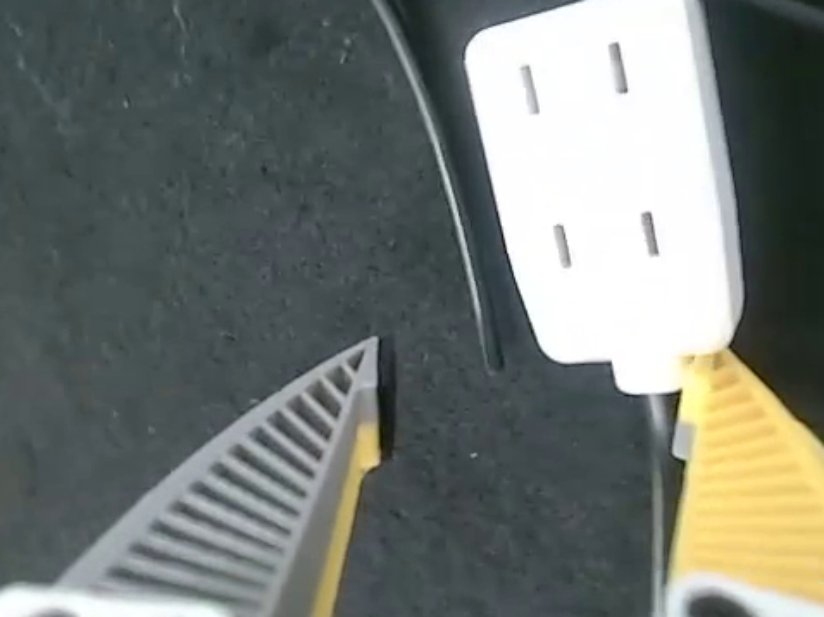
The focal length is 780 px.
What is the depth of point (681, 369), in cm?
11.0
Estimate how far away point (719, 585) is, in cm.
7.3
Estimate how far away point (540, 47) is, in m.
0.10
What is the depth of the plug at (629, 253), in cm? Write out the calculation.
Actual span ≈ 5.5 cm
Opposite edges: (577, 3), (659, 392)
Span in pixels = sqrt((659 - 577)^2 + (392 - 3)^2) = 398 px
Distance from the camera = focal length * actual span / span in pixels = 780 * 5.5 / 398 = 10.8 cm
